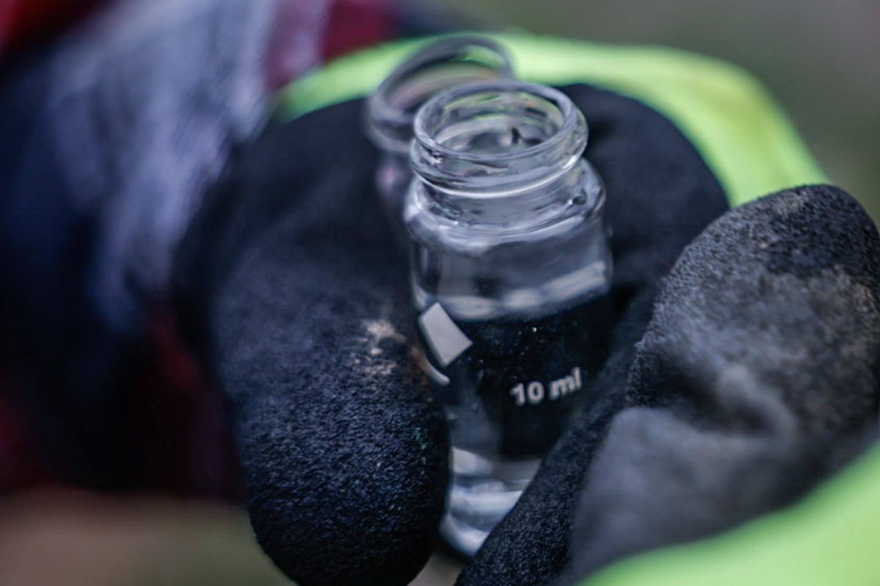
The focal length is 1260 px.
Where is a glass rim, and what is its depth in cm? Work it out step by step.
Position in the image: (497, 88)
Endpoints: (413, 123), (582, 114)
Apparent size = sqrt((582 - 413)^2 + (123 - 114)^2) = 169 px
Physical size ≈ 2.0 cm
Distance = focal length * physical size / apparent size = 1260 * 2.0 / 169 = 14.9 cm
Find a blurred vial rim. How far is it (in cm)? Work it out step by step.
Position in the image: (429, 83)
Endpoints: (367, 128), (492, 40)
Apparent size = sqrt((492 - 367)^2 + (128 - 40)^2) = 153 px
Physical size ≈ 2.1 cm
Distance = focal length * physical size / apparent size = 1260 * 2.1 / 153 = 17.3 cm
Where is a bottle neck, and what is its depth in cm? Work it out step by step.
Position in the image: (499, 155)
Endpoints: (411, 160), (585, 146)
Apparent size = sqrt((585 - 411)^2 + (160 - 146)^2) = 175 px
Physical size ≈ 2.0 cm
Distance = focal length * physical size / apparent size = 1260 * 2.0 / 175 = 14.4 cm
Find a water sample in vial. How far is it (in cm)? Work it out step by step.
Position in the image: (506, 284)
Endpoints: (474, 552), (506, 80)
Apparent size = sqrt((506 - 474)^2 + (552 - 80)^2) = 473 px
Physical size ≈ 5.4 cm
Distance = focal length * physical size / apparent size = 1260 * 5.4 / 473 = 14.4 cm
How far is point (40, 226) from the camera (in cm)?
19.2
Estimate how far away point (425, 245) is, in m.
0.15
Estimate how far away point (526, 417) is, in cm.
14.5
